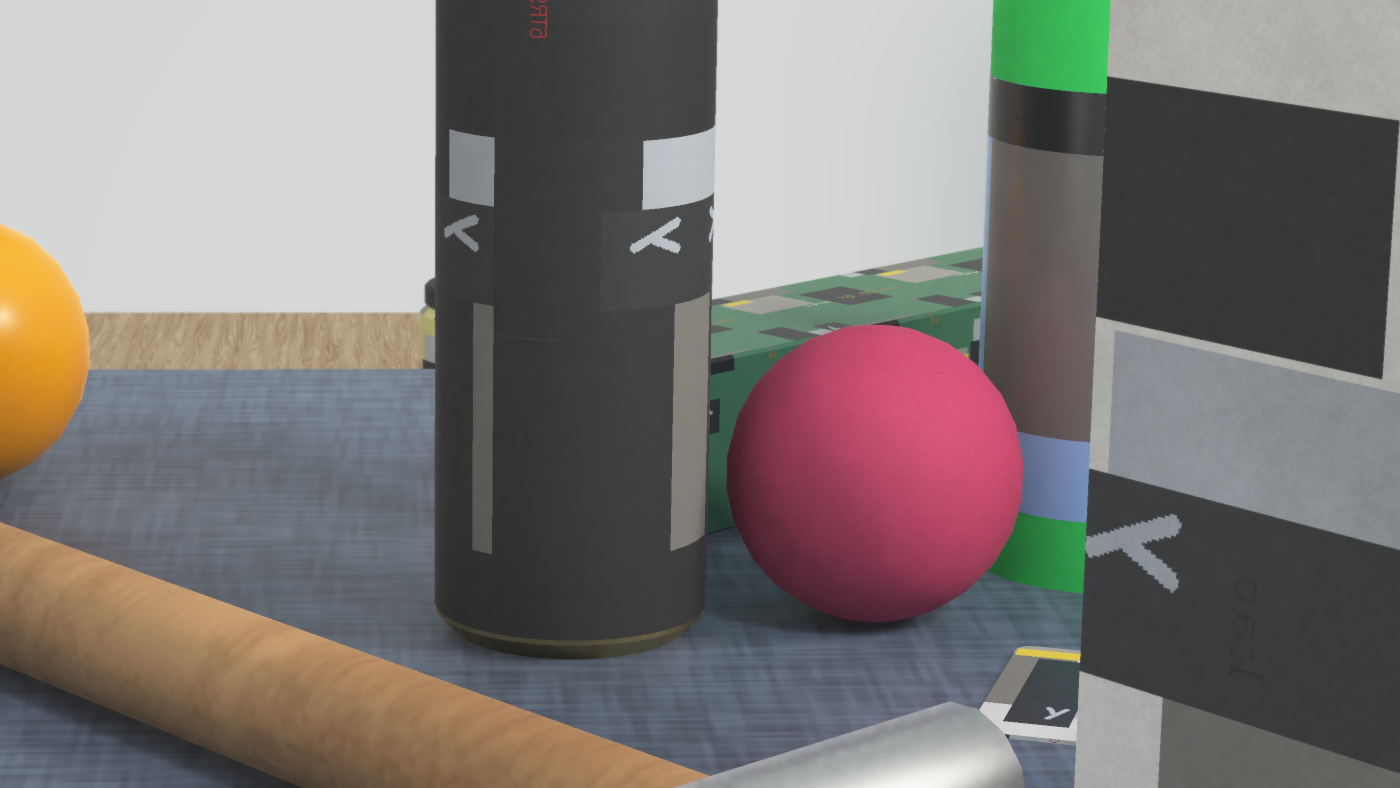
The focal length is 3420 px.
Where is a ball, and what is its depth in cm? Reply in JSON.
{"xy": [874, 473], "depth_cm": 64.6}
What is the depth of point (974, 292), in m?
0.806
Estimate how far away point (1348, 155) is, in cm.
38.6
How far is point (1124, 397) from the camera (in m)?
0.417
